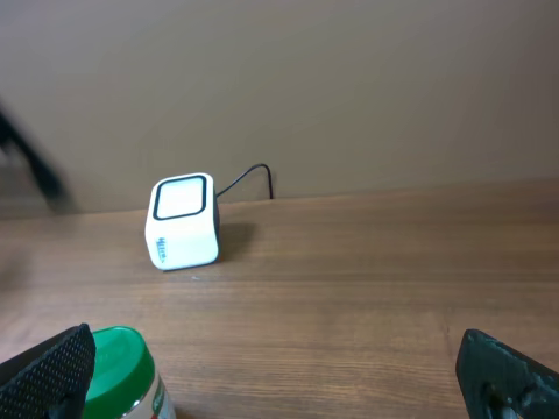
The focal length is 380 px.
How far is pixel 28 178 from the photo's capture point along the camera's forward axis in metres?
0.707

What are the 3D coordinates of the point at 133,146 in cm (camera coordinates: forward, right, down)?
(64.2, -25.0, -10.9)

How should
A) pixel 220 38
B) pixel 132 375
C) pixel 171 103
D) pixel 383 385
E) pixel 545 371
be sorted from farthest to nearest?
pixel 171 103
pixel 220 38
pixel 383 385
pixel 132 375
pixel 545 371

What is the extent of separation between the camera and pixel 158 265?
487 mm

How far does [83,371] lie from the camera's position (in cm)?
9.0

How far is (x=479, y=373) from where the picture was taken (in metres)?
0.086

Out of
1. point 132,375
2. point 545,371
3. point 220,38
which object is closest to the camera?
point 545,371

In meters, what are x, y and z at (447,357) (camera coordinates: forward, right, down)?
(0.307, 0.137, 0.121)

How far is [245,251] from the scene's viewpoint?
504mm

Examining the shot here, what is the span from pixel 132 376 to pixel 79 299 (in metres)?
0.281

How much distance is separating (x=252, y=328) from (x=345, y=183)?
12.69 inches

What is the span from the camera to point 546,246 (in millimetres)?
418

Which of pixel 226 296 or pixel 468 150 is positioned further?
pixel 468 150

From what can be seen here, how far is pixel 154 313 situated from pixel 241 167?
11.59 inches

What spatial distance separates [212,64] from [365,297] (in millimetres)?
396

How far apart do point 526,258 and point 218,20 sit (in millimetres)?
490

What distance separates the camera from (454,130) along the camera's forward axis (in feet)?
1.811

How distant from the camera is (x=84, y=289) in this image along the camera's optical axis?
1.579ft

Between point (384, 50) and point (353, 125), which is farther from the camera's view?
point (353, 125)

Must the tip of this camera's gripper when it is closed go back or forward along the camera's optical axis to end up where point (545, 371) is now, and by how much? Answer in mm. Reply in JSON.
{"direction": "back", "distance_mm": 25}

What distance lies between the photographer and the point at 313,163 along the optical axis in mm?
608

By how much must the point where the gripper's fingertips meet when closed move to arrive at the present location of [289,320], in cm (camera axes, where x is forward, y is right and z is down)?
(27.9, 1.1, 7.5)

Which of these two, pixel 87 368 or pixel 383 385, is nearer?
pixel 87 368

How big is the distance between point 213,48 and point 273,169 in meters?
0.204

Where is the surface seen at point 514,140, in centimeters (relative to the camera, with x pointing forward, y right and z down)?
(54.6, 34.0, -10.1)

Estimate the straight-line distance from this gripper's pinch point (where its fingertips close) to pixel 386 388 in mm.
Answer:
237

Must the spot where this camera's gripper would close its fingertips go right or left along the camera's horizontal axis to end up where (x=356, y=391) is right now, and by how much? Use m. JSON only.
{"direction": "right", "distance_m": 0.061}
